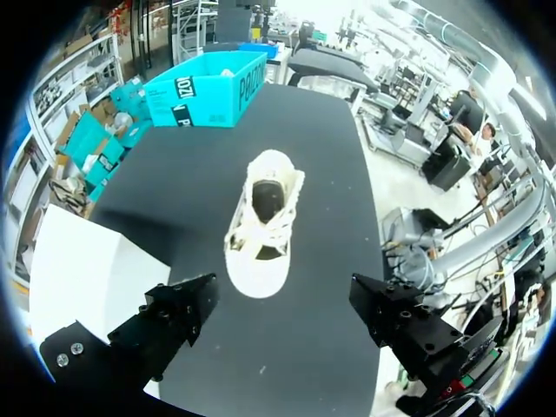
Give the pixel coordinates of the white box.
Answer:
(78, 269)

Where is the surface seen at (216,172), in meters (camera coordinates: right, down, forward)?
(-0.142, -0.087, 0.367)

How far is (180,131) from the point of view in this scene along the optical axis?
0.42 metres

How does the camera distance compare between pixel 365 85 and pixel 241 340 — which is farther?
pixel 365 85

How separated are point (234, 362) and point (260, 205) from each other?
0.811 ft

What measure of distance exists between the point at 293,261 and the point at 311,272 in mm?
36

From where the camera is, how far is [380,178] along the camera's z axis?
157.1cm

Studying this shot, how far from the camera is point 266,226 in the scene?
237 mm

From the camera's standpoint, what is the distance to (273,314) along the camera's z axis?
0.822 feet

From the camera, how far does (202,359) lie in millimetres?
192

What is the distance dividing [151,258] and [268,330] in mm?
202

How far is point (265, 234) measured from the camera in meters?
0.23

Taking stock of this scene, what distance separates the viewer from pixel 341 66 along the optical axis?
1.24 meters

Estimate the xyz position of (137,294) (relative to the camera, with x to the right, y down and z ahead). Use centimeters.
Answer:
(-18.9, 10.6, 16.4)

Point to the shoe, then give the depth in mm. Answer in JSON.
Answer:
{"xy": [263, 228], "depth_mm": 234}

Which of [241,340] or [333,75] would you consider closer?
[241,340]

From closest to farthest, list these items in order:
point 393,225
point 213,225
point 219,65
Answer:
point 213,225
point 219,65
point 393,225

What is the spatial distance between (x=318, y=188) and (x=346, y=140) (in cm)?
24.3

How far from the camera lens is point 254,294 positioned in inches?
9.76
